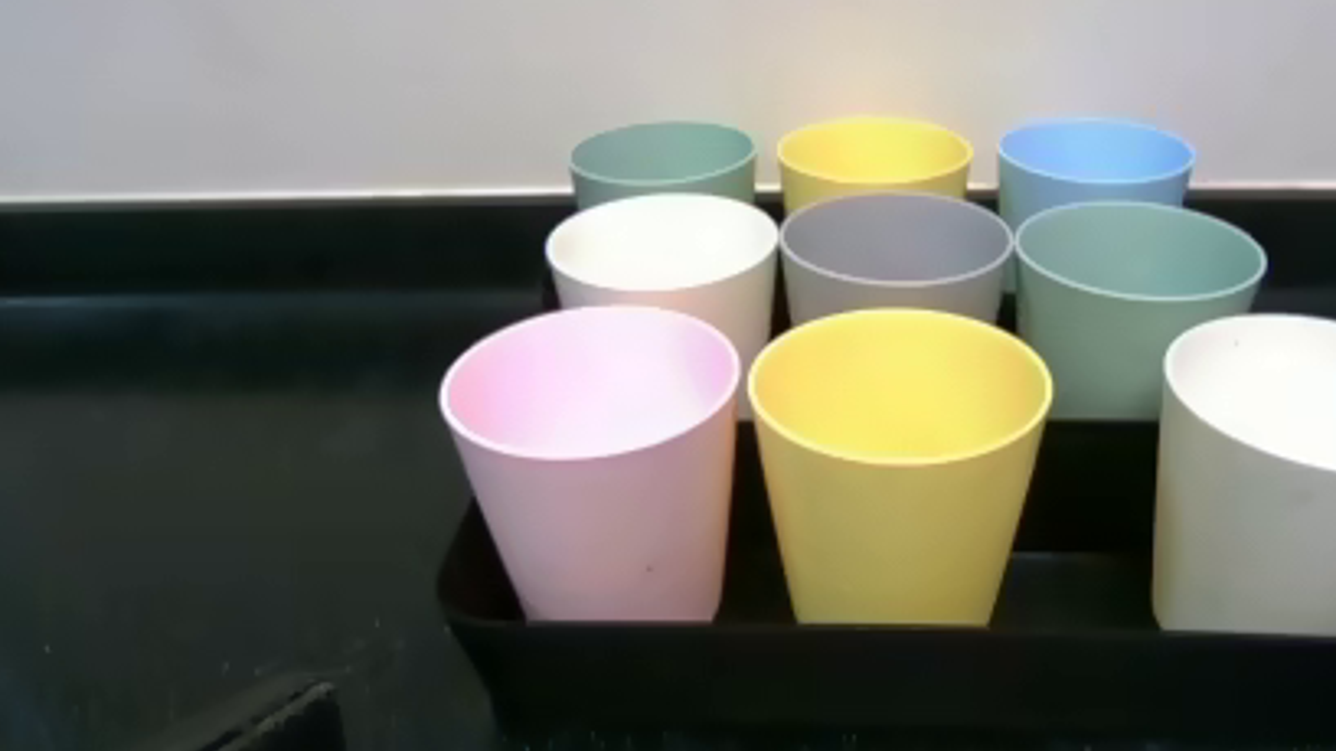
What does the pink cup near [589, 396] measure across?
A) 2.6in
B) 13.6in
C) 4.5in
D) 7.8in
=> A)
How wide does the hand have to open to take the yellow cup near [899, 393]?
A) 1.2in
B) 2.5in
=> B)
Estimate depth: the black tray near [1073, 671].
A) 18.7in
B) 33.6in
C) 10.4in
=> C)
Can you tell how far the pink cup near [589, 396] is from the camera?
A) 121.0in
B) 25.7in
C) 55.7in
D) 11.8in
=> D)
